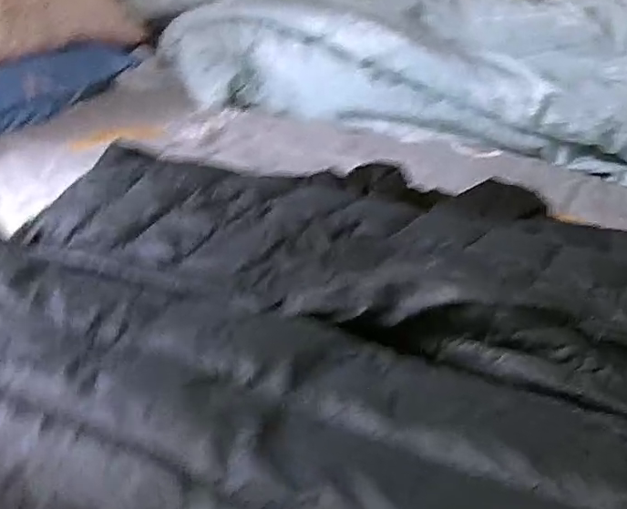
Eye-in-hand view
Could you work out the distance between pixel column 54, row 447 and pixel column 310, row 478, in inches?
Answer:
3.2
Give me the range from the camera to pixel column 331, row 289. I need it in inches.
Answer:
10.4
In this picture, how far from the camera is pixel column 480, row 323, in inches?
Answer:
9.4
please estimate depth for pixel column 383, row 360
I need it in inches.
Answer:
8.2
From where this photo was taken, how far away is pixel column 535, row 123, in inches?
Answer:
26.0
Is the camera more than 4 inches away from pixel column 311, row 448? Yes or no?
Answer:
yes
